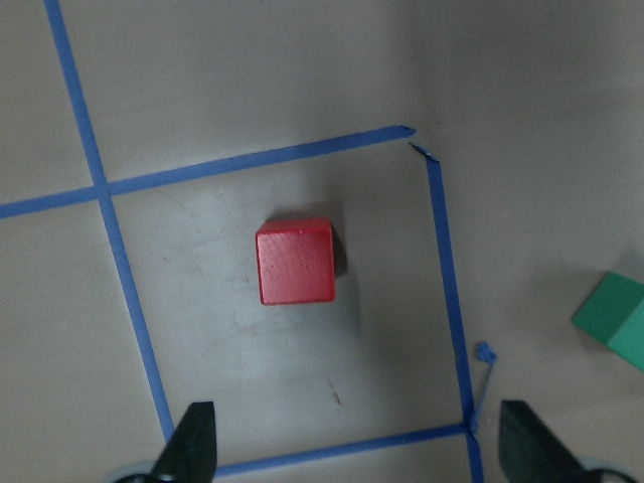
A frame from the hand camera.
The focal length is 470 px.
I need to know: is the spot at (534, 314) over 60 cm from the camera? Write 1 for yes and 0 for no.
0
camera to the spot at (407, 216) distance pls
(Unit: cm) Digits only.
34.5
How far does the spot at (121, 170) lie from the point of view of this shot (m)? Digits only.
0.336
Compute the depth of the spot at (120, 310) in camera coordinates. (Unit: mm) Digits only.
356
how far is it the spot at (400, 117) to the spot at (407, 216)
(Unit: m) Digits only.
0.072
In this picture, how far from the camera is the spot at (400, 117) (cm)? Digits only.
33.1
